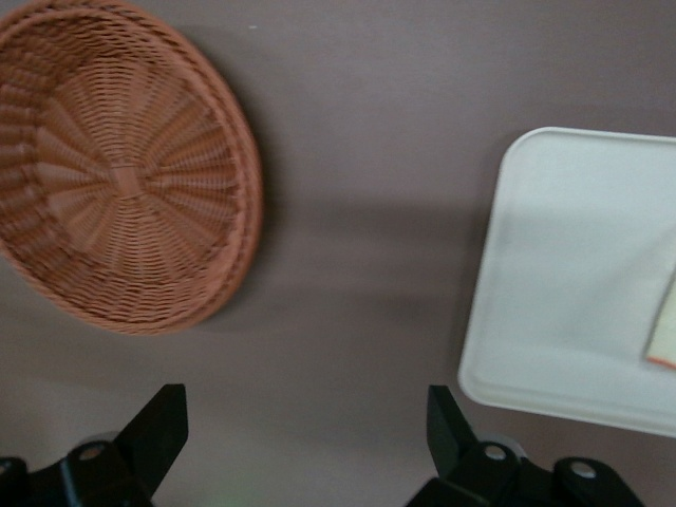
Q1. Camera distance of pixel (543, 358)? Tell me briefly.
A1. About 39.3cm from the camera.

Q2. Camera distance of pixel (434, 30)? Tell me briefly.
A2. About 32.7cm from the camera.

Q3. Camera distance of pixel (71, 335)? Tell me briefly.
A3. About 48.6cm from the camera.

